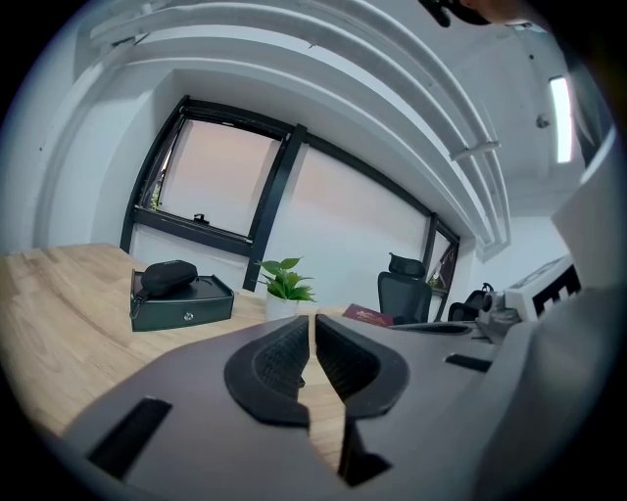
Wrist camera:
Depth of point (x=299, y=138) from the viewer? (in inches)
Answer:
Point (x=299, y=138) sits about 33.5 inches away.
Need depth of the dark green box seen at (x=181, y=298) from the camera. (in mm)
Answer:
Maybe 243 millimeters.
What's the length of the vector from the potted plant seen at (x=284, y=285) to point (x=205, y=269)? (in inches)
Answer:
The distance is about 28.2 inches.
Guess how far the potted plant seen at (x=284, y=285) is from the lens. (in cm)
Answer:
Its depth is about 40.4 centimeters.
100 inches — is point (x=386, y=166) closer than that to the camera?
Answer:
Yes.
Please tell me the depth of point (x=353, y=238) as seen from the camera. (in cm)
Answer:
About 114.1 centimeters from the camera.
